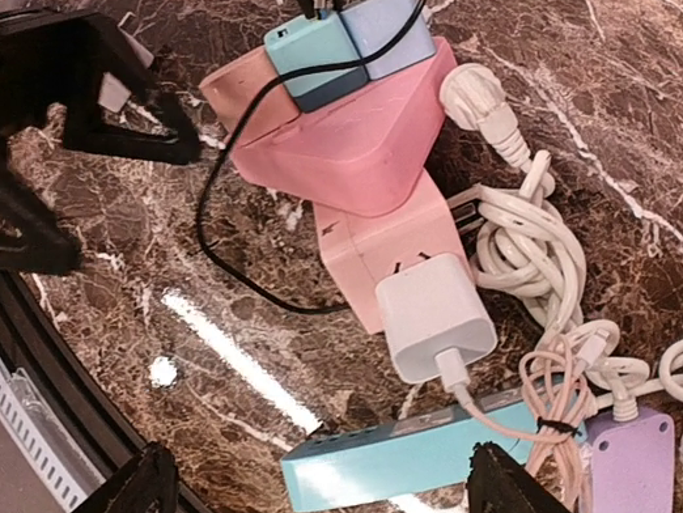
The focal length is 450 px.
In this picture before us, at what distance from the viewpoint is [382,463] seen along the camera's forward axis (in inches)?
8.03

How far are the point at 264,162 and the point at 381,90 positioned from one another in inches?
2.81

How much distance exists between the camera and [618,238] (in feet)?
0.773

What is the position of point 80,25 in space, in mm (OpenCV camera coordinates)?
(-112, -99, 152)

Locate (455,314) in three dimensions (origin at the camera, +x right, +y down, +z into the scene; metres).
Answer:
(0.044, 0.022, 0.168)

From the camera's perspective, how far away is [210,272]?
0.290 metres

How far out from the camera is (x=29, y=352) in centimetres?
32.2

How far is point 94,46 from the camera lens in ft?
0.515

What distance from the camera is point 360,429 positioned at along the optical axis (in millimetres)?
253

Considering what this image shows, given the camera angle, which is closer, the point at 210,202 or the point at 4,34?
the point at 4,34

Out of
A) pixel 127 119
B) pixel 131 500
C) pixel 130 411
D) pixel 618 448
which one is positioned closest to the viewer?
pixel 131 500

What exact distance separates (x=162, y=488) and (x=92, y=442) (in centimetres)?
28.1

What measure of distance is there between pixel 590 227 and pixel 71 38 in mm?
289

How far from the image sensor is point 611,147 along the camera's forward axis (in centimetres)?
24.2

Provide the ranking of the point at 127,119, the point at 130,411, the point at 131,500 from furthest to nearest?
the point at 127,119 → the point at 130,411 → the point at 131,500

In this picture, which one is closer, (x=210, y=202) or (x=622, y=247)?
(x=622, y=247)

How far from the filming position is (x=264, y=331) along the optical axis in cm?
27.7

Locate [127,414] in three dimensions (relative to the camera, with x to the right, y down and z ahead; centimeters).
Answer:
(-15.7, 11.8, 29.2)

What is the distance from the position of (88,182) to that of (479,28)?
1.063 ft

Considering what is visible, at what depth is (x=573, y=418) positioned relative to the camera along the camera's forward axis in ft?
0.527

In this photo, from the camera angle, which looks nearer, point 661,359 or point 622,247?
point 661,359

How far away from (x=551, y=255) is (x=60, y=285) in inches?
14.04

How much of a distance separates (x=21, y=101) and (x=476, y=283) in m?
0.229
